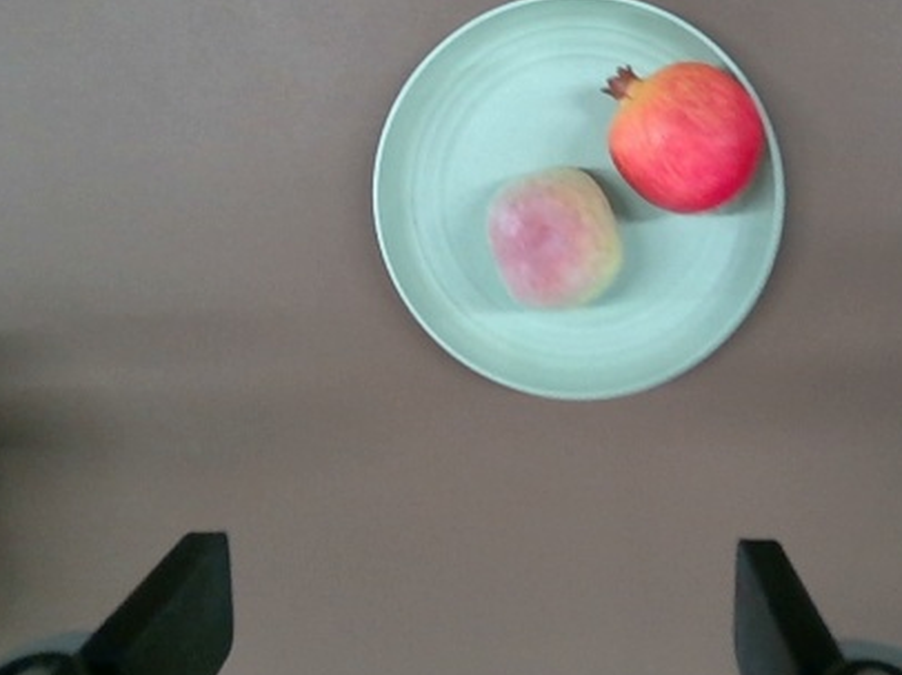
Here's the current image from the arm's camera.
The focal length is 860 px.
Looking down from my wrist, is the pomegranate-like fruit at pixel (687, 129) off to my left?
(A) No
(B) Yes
A
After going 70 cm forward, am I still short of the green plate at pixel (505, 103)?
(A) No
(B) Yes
A
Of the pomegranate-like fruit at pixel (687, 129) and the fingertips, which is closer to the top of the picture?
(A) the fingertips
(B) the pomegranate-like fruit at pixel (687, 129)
B
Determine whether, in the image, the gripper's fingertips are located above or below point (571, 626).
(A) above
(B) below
A
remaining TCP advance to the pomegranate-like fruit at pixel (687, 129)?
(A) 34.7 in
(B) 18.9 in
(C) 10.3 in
C
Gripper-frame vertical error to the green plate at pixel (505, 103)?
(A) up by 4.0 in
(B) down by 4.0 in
A
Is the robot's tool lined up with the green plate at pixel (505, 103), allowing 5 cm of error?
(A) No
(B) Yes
A
